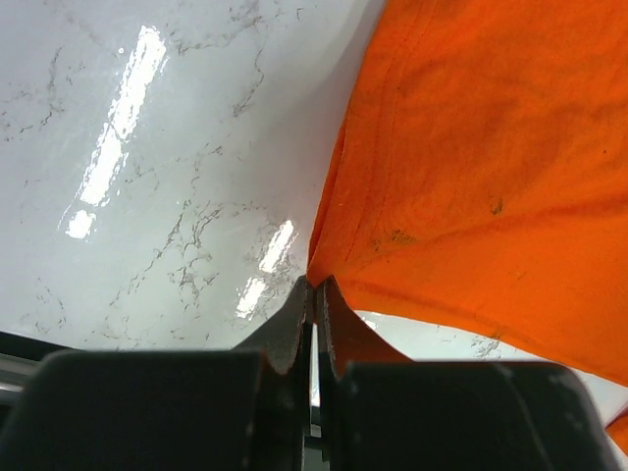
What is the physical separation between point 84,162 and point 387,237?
14.1 centimetres

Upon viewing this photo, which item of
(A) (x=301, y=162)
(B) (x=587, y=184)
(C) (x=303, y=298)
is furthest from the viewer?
(B) (x=587, y=184)

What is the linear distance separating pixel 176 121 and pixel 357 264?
0.109m

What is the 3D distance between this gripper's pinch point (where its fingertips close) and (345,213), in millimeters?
52

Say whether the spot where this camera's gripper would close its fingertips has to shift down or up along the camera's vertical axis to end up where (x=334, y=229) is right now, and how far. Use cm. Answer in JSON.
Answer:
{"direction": "up", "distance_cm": 2.2}

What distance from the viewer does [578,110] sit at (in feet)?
0.651

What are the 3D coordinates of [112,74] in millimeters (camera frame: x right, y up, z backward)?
(-81, 64, -149)

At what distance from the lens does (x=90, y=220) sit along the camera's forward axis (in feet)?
0.549

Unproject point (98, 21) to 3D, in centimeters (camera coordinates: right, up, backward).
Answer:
(-8.2, 8.0, -14.2)

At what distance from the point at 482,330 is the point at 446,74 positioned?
162 millimetres

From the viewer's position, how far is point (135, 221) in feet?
0.565

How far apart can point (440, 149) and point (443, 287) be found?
8.1cm

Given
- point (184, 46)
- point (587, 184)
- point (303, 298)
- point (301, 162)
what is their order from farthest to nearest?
point (587, 184) → point (301, 162) → point (184, 46) → point (303, 298)

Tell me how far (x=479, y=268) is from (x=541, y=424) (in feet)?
0.682

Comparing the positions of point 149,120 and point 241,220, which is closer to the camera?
point 149,120

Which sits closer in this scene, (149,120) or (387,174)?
(149,120)

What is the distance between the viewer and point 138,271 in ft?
0.595

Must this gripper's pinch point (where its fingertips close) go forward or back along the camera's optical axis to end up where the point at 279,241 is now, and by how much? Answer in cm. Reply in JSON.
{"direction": "forward", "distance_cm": 4.4}

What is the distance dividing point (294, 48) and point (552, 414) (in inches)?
6.46

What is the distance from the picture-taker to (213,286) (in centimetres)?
19.4

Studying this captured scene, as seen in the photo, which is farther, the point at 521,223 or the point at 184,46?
the point at 521,223

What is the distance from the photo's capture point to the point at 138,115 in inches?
6.16

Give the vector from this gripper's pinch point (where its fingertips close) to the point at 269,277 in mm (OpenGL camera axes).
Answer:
(-24, -2, -50)

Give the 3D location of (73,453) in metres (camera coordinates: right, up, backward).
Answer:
(-0.019, -0.017, -0.029)

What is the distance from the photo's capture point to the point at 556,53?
0.610ft

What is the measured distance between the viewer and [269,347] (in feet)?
0.262

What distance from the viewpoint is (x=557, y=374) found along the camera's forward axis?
0.033 metres
